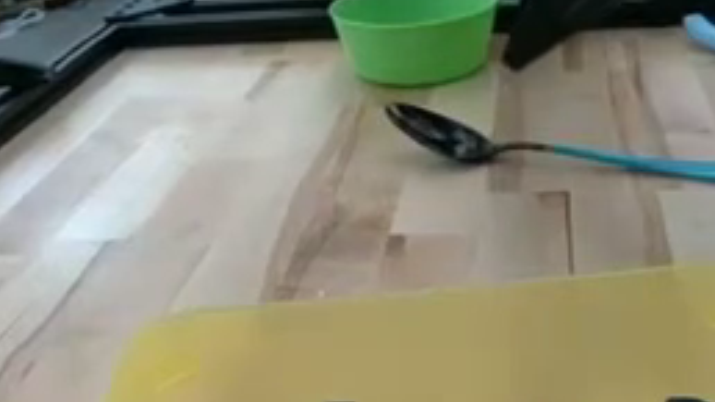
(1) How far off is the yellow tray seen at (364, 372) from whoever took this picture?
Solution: 27 centimetres
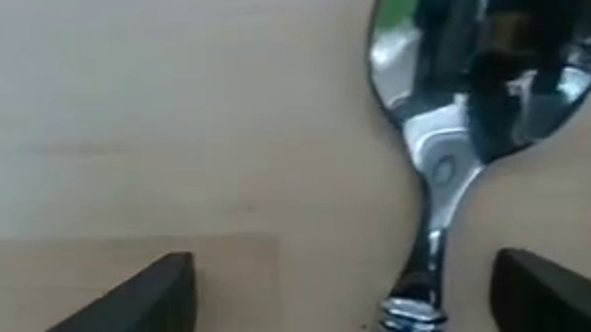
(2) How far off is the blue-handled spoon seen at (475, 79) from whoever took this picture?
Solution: 10 centimetres
